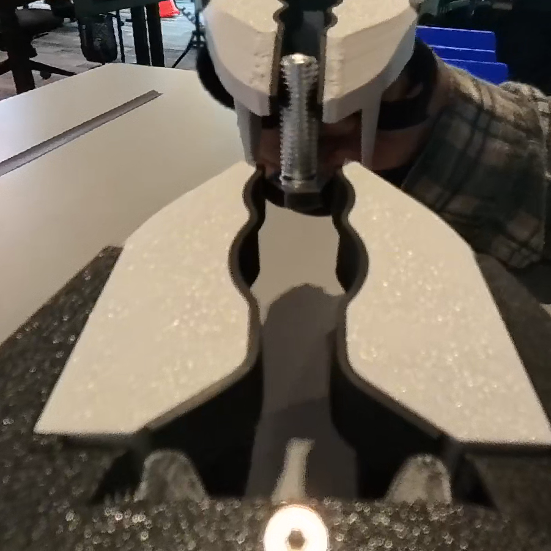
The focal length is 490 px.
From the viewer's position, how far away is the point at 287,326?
30.5cm

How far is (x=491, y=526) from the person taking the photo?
2.14 inches

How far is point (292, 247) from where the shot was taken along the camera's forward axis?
0.374 metres

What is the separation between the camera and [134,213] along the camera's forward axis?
414 millimetres

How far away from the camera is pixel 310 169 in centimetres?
12.5

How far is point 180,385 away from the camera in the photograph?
73 millimetres

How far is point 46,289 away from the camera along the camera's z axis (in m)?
0.334

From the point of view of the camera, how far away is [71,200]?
1.413 feet
